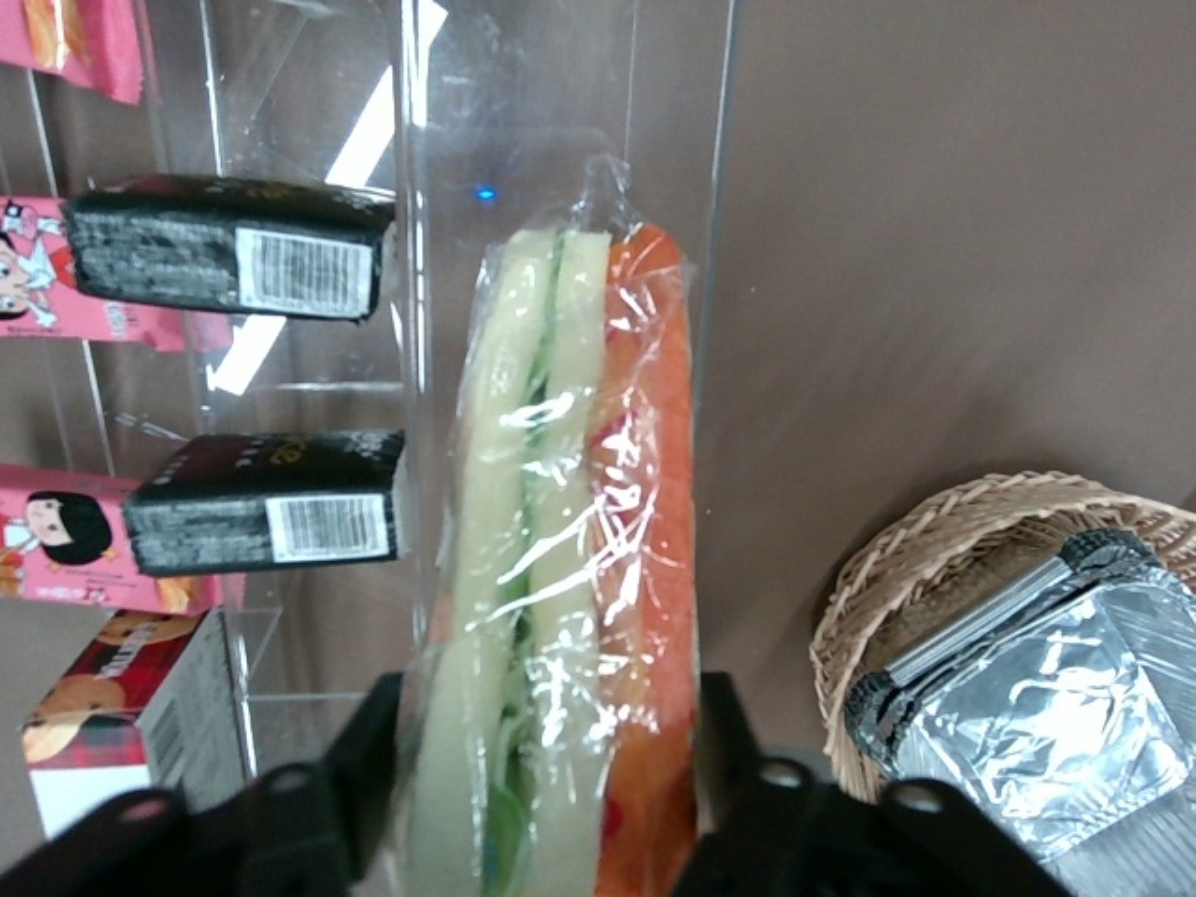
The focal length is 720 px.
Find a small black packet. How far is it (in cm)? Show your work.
Pixel: (271, 499)
Edges: (122, 509), (404, 493)
Apparent span = sqrt((404 - 122)^2 + (509 - 493)^2) = 282 px
True span: about 7.6 cm
Distance from the camera = focal length * true span / apparent span = 720 * 7.6 / 282 = 19.4 cm
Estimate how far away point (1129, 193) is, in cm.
33.6
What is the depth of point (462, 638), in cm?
13.1
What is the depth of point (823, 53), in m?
0.302
